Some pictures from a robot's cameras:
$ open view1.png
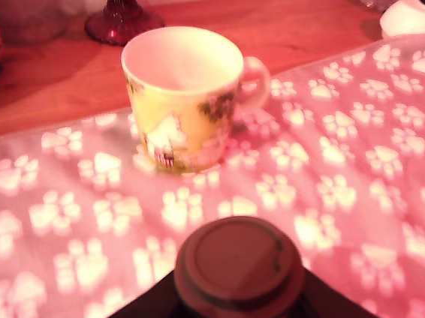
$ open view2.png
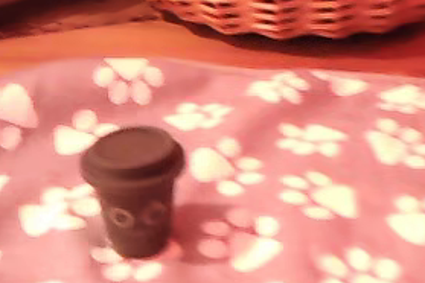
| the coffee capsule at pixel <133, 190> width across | 2.9 centimetres |
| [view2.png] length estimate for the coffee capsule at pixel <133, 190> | 4.5 centimetres |
